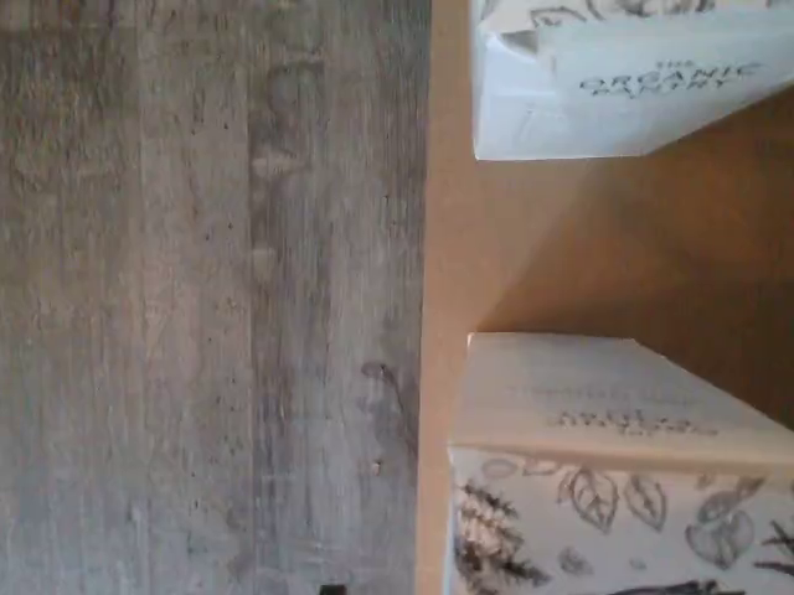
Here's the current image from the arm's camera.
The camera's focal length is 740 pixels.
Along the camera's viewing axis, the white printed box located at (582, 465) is 12 centimeters out.
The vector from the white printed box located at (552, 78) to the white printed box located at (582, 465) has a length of 7 centimeters.
